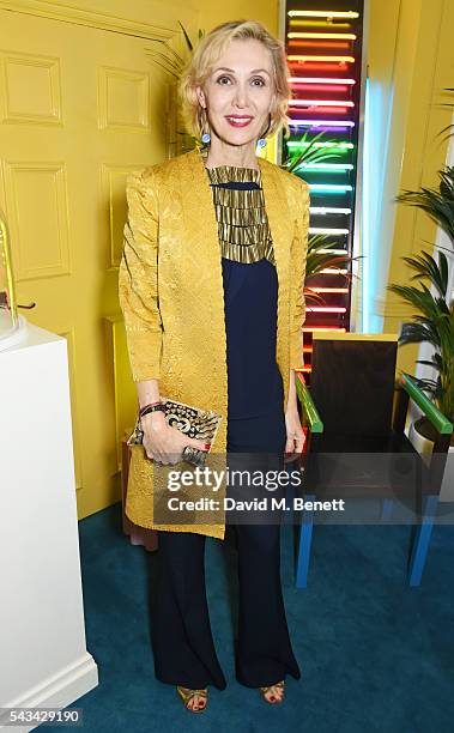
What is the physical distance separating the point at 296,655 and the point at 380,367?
1169 mm

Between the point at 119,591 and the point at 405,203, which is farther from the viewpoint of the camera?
the point at 405,203

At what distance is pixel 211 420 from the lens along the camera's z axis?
1.54m

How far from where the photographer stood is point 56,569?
1.72 meters

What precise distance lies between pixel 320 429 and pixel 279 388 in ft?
1.91

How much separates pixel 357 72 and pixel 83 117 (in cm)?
120

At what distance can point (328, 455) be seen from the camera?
243 cm

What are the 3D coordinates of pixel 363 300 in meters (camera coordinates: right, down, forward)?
(0.69, -0.33, 3.21)

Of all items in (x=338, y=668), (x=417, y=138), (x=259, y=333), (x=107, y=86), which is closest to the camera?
(x=259, y=333)

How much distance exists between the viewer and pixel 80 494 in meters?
2.72

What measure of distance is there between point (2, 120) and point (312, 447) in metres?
1.54

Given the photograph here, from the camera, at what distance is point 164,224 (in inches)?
56.6

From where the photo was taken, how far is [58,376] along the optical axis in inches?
61.7

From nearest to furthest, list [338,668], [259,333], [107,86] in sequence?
[259,333]
[338,668]
[107,86]

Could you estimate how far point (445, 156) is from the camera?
9.53ft

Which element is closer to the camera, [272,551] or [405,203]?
[272,551]

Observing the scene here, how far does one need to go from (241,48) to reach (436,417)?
4.62 ft

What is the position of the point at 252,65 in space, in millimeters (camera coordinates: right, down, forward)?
(55, -659, 1396)

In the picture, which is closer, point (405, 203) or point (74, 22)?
point (74, 22)

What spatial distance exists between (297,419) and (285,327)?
301 millimetres

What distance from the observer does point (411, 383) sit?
2.48 meters

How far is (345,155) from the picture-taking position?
2.80 metres

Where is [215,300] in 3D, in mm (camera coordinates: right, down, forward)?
(-28, -153, 1466)
